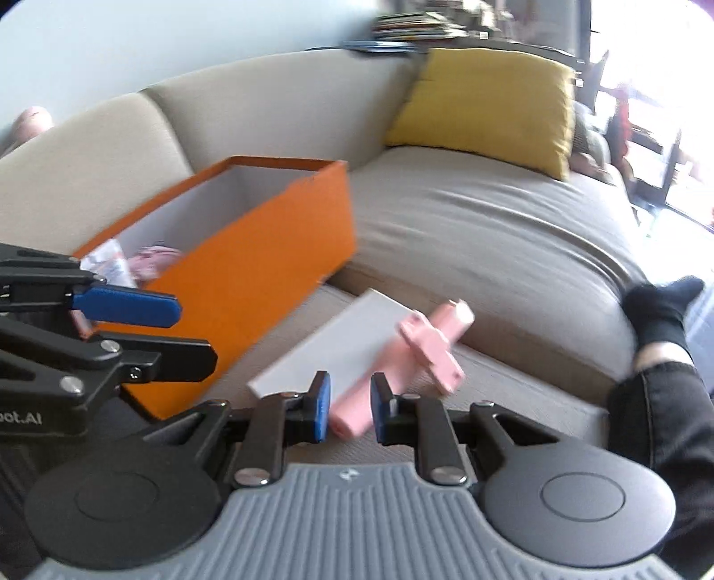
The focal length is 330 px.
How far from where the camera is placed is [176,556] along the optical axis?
34 millimetres

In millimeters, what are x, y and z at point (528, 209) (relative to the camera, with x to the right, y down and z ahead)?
(258, -143, 447)

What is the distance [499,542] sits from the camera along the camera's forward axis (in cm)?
3.9

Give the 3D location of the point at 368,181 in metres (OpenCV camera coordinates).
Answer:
(0.017, -0.214, 0.561)

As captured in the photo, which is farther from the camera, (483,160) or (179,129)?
(483,160)

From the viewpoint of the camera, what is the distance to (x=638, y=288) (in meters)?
0.321

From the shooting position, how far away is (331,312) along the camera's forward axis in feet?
1.079

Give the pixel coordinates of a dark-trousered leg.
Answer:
(661, 402)

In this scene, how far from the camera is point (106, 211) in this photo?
0.284m

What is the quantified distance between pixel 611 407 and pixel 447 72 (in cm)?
86.8

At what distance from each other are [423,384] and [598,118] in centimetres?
155.6

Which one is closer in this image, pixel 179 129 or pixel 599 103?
pixel 179 129

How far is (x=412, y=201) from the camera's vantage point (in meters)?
0.480

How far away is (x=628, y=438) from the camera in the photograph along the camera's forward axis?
0.190m

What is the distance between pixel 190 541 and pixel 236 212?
0.403 meters

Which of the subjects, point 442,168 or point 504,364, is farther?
point 442,168

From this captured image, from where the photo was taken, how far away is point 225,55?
558 mm

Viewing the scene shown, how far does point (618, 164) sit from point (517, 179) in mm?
1031
